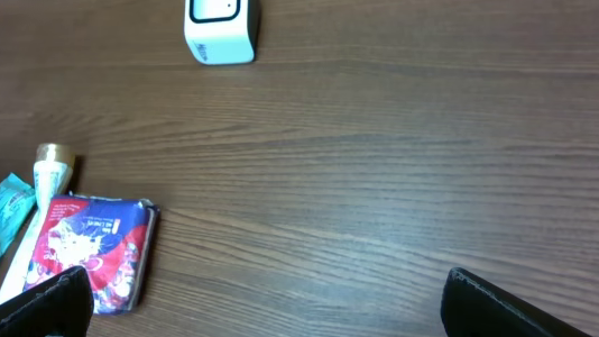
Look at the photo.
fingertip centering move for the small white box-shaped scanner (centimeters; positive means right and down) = [-5.8, -3.3]
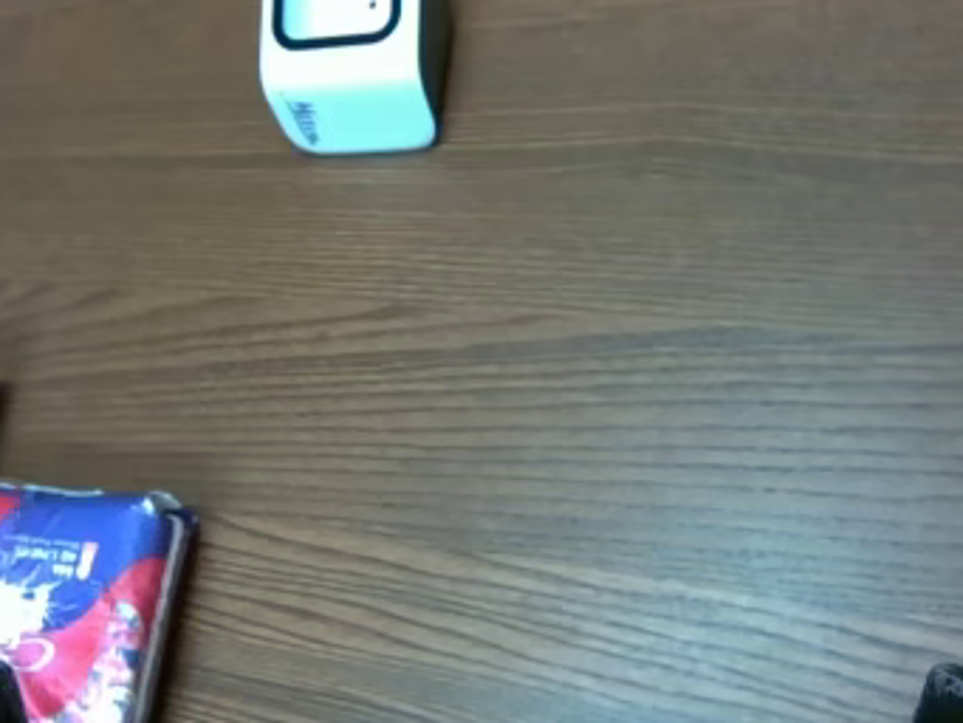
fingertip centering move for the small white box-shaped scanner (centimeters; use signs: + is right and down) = [-5.8, -3.9]
